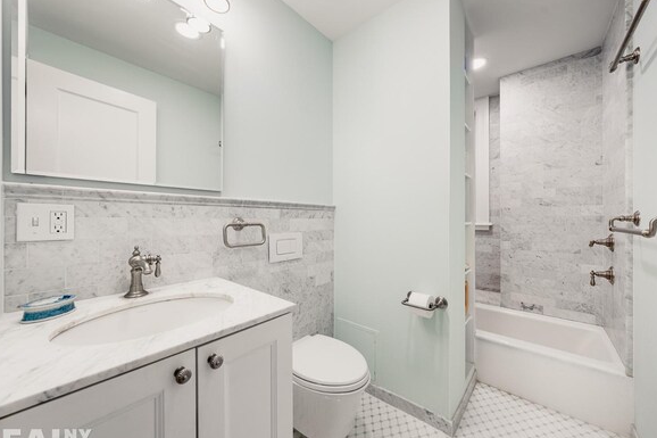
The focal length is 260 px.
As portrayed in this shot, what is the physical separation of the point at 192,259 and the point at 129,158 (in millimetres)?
469

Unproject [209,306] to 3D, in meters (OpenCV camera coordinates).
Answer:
(-0.45, 0.33, 1.00)

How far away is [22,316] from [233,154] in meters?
0.92

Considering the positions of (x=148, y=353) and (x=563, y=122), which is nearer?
(x=148, y=353)

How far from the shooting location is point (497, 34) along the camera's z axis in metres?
1.81

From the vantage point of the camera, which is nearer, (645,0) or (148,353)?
(148,353)

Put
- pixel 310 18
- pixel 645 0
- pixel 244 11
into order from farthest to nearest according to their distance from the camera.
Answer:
pixel 310 18, pixel 244 11, pixel 645 0

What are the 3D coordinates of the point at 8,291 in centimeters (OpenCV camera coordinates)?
(-93, 21, 78)

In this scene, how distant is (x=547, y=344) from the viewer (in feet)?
6.54

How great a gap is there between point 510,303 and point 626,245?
108 centimetres

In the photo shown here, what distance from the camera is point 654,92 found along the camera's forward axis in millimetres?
1026

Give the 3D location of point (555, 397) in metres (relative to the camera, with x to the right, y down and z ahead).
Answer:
(1.33, 1.04, 1.48)

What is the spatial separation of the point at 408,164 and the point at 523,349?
4.49ft

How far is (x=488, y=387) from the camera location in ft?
5.62

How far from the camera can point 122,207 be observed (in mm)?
975

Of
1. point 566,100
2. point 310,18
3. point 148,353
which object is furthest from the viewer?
point 566,100

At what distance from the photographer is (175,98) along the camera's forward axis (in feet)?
3.88

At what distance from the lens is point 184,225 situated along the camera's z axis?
1.13 meters

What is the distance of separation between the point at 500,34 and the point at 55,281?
2.75 meters

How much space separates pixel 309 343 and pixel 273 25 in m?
1.83

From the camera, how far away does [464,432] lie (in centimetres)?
134

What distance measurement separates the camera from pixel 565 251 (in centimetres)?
205

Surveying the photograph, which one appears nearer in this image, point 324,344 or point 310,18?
point 324,344
